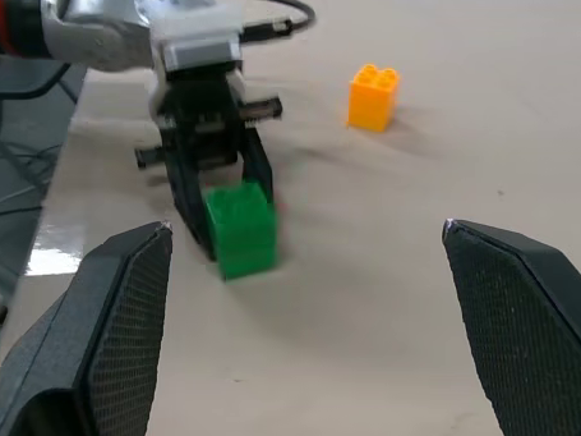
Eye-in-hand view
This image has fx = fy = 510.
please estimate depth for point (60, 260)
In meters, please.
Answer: 0.268m
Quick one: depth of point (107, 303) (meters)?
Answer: 0.068m
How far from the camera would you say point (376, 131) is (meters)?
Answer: 0.384m
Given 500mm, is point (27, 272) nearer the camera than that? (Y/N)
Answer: Y
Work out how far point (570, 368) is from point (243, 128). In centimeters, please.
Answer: 26.7cm
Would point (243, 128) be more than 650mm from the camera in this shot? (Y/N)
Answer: N
